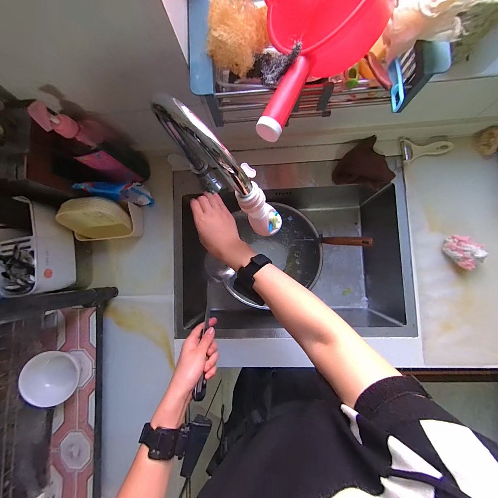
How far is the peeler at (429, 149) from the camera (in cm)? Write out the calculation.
Edge pixels: (401, 154), (452, 143)
Physical span ≈ 13.0 cm
Span in pixels = sqrt((452 - 401)^2 + (154 - 143)^2) = 52 px
Focal length ≈ 230 px
Depth = focal length * physical span / span in pixels = 230 * 13.0 / 52 = 57.5 cm
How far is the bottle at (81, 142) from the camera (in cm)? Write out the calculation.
Edge pixels: (31, 118), (145, 158)
Physical span ≈ 26.2 cm
Span in pixels = sqrt((145 - 31)^2 + (158 - 118)^2) = 121 px
Depth = focal length * physical span / span in pixels = 230 * 26.2 / 121 = 49.8 cm
